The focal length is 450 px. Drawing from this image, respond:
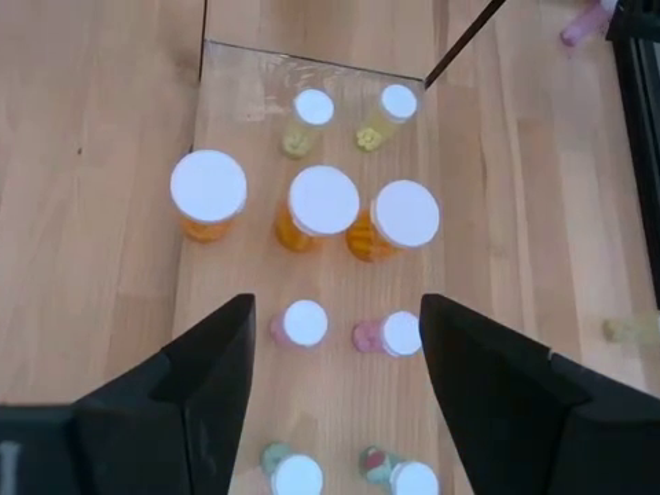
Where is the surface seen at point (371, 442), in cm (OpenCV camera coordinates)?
(2.9, 13.7, 31.8)

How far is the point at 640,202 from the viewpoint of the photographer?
1.697ft

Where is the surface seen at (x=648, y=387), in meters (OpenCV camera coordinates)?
(0.304, 0.134, 0.456)

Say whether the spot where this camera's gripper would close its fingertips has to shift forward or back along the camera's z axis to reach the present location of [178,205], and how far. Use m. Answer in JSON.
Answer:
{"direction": "forward", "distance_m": 0.142}

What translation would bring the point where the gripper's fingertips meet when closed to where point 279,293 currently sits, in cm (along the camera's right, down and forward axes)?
(-3.7, 1.5, 21.5)

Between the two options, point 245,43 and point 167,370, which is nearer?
point 167,370

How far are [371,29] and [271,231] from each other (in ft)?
0.884

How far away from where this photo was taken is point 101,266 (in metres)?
0.330

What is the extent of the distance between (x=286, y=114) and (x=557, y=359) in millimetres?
322

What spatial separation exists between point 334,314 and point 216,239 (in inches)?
4.03

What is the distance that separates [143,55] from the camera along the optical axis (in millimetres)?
385

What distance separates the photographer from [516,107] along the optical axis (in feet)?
1.646

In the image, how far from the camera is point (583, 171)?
506 millimetres

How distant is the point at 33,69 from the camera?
0.352 metres

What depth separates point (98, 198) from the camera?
34.2 centimetres

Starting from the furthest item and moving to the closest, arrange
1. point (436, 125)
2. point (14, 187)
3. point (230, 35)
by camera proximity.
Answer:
1. point (436, 125)
2. point (230, 35)
3. point (14, 187)

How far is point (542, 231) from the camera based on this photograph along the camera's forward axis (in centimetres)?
46.8

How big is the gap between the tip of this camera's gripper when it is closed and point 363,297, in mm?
237

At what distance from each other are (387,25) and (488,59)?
0.121 metres

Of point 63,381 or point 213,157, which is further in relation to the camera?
point 63,381

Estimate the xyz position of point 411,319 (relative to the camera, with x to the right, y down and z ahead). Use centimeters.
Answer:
(5.0, 4.5, 28.3)

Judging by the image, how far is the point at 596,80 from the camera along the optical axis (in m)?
0.547

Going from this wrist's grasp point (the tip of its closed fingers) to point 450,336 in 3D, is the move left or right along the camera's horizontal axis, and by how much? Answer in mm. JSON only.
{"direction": "right", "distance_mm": 24}

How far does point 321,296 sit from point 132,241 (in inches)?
6.12

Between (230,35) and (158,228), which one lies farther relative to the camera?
(230,35)

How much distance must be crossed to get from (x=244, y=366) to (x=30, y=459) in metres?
0.055

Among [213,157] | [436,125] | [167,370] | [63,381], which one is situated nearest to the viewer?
[167,370]
